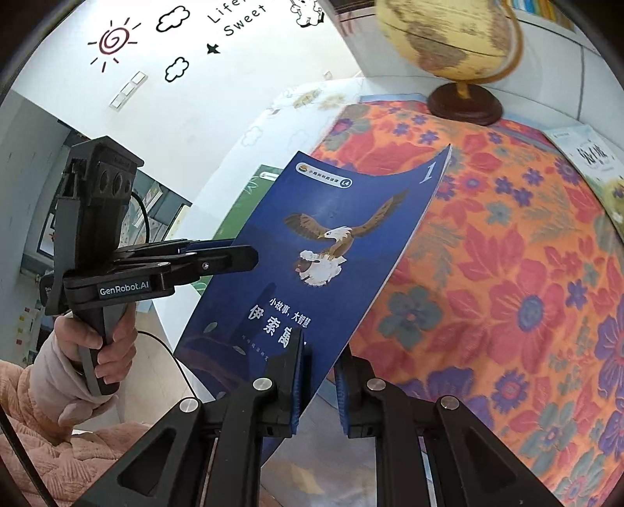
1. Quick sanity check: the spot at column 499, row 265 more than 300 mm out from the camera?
Nope
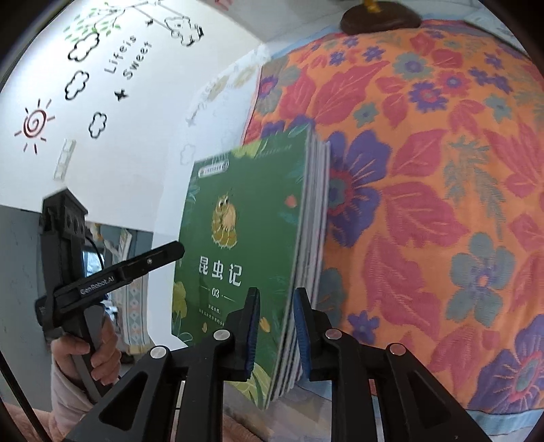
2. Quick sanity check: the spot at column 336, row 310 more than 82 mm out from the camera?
Yep
